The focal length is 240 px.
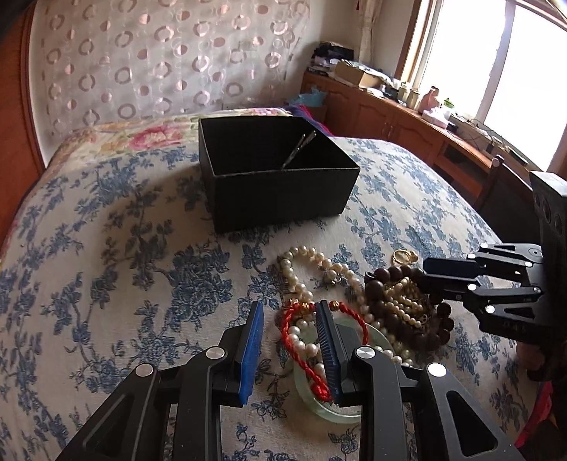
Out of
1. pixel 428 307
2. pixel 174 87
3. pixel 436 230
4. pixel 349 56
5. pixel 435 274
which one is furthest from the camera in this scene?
pixel 349 56

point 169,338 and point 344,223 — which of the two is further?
point 344,223

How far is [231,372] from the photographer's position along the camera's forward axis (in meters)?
0.07

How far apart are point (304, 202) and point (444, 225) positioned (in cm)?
20.5

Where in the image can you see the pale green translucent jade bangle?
(310,401)

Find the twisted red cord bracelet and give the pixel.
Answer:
(286, 335)

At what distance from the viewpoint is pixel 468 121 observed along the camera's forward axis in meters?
1.16

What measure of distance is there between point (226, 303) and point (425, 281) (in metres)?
0.15

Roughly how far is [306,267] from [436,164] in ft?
4.34

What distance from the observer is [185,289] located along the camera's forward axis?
0.15m

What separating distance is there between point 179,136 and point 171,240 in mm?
979

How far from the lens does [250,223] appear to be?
198mm

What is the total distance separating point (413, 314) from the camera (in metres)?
0.15

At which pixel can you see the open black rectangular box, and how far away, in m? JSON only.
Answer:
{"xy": [275, 179], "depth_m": 0.175}

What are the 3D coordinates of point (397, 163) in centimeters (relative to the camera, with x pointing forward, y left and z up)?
(37.5, -19.8, 12.2)

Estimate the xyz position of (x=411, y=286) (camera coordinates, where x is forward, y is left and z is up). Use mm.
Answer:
(166, -102, -43)

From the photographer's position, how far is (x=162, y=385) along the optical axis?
0.06 meters

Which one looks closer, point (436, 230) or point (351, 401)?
point (351, 401)

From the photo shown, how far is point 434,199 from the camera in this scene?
1.026ft

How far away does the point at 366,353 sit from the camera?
0.232ft
